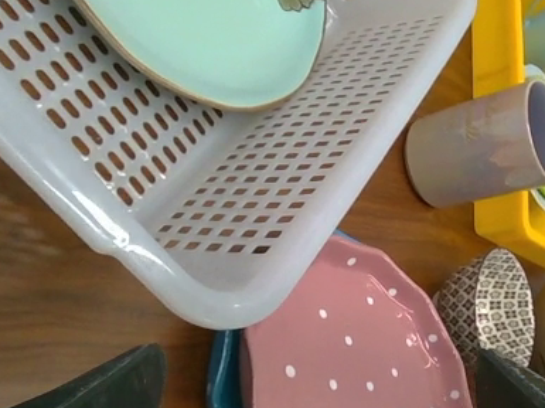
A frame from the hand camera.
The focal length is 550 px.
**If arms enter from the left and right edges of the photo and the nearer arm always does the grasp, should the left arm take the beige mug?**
No.

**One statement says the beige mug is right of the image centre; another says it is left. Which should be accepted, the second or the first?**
The first.

